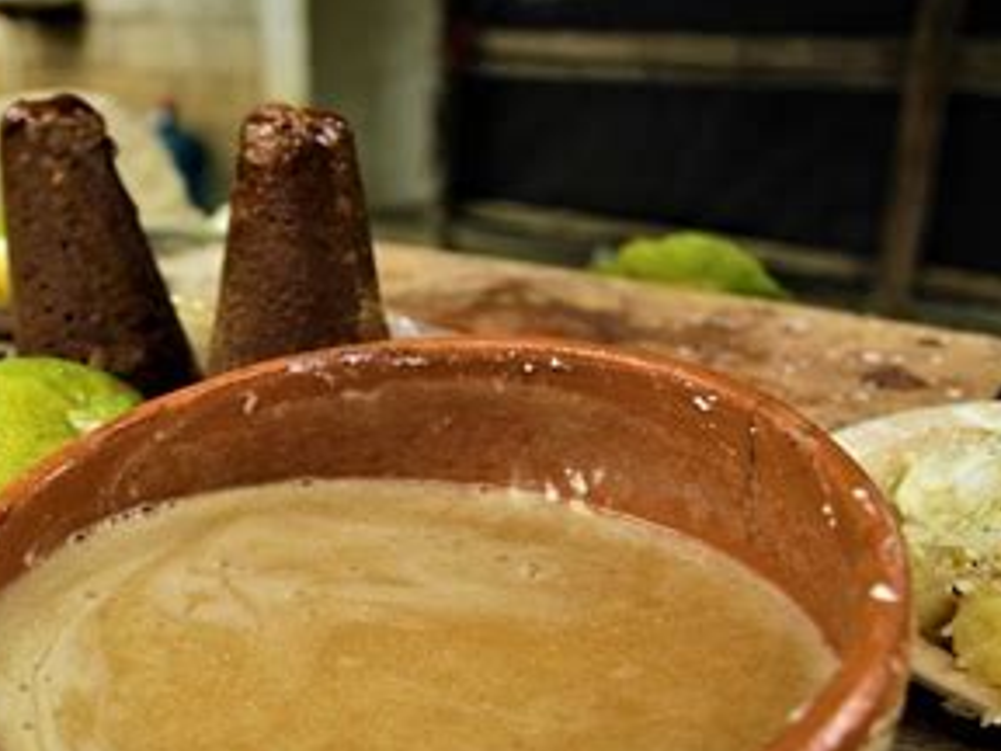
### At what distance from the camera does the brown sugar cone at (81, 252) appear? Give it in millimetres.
529mm

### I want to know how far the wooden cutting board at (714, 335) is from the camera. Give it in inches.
26.1in

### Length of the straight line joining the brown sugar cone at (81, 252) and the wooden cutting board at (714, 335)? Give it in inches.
8.9in

